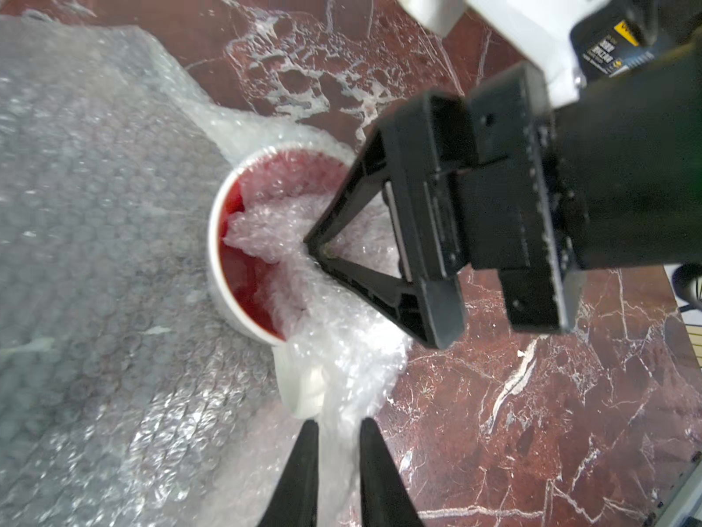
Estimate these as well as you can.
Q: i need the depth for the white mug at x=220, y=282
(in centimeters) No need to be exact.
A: It's about 10 cm away.
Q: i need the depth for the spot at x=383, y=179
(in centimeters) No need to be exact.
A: It's about 9 cm away.
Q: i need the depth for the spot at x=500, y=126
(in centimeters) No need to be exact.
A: It's about 7 cm away.
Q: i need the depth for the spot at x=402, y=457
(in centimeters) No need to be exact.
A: It's about 21 cm away.
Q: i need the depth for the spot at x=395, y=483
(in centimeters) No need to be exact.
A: It's about 7 cm away.
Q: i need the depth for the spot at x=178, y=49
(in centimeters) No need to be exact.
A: It's about 20 cm away.
